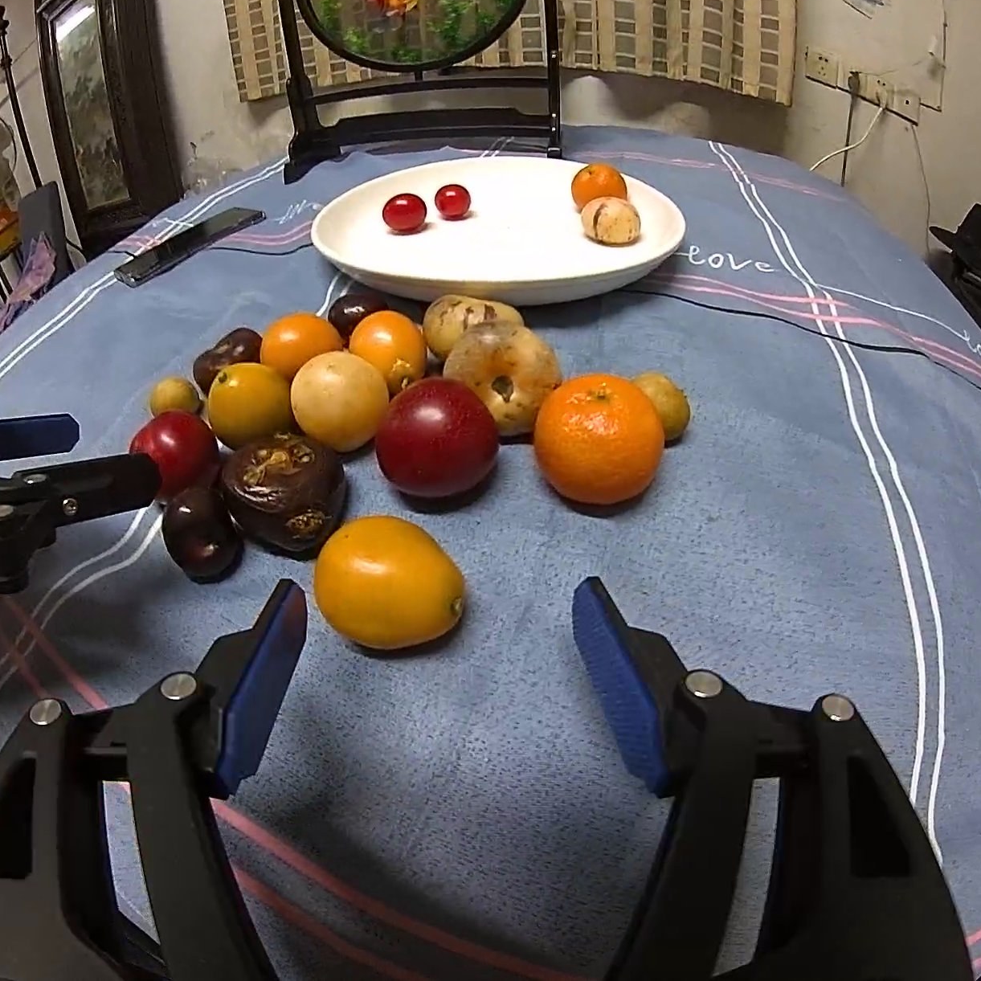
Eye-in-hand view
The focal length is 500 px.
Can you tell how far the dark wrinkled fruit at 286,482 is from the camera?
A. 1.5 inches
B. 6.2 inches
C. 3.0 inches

B

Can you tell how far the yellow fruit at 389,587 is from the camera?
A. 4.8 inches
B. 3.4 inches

A

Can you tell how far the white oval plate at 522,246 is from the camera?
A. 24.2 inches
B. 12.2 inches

B

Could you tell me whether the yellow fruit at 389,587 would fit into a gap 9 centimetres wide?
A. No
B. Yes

B

